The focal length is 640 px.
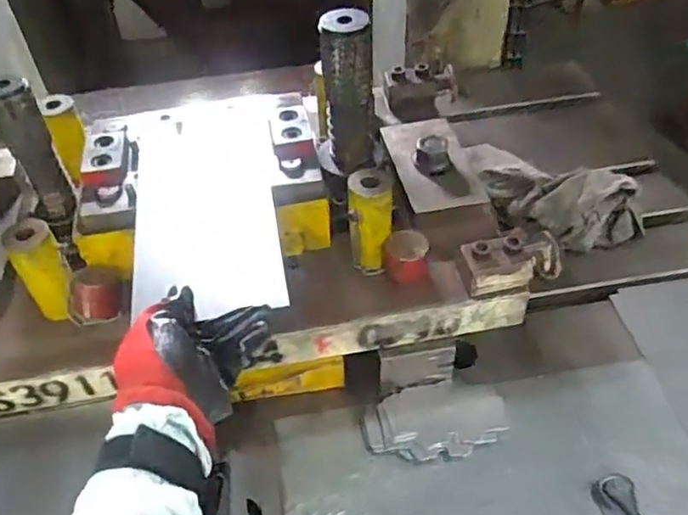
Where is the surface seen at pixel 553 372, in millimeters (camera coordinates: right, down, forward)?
(222, 122, 677)

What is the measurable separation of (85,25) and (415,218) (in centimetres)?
189.1

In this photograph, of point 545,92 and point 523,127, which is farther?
point 545,92

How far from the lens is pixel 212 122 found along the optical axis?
0.66 m

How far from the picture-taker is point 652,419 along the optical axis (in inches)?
24.99

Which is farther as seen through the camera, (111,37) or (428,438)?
(111,37)

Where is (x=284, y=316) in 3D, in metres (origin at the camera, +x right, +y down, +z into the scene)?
(-0.054, 0.055, 0.589)

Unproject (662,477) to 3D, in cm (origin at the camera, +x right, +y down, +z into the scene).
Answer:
(29.9, 20.6, 60.0)

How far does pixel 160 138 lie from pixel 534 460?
0.49 m

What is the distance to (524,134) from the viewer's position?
98.6cm

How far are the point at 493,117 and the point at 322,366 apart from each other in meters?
0.53

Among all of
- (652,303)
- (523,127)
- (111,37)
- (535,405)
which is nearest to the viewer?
(535,405)

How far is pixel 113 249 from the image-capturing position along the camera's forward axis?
60.3cm

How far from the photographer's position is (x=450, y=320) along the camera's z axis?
1.999ft

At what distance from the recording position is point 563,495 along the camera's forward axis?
1.945ft

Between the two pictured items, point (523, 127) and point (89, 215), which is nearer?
point (89, 215)

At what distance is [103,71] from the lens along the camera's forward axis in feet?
7.32

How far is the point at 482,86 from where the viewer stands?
48.97 inches

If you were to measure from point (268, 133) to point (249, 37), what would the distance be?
1.77m

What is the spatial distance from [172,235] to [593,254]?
0.55 m

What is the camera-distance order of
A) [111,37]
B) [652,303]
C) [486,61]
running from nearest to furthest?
[652,303] < [486,61] < [111,37]

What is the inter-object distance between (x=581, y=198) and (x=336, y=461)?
437 millimetres

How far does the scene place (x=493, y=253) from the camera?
1.925ft
